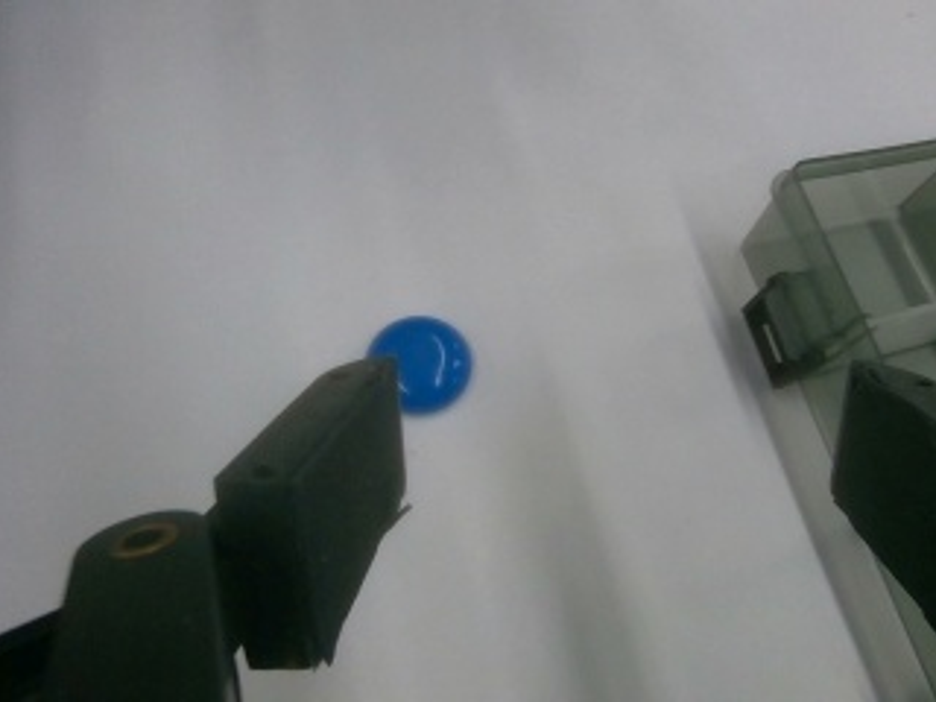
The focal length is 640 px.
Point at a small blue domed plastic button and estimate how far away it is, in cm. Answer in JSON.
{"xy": [431, 349], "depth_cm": 17.8}
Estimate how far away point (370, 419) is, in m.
0.08
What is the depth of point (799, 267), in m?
0.17
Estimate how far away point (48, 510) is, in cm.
15.3
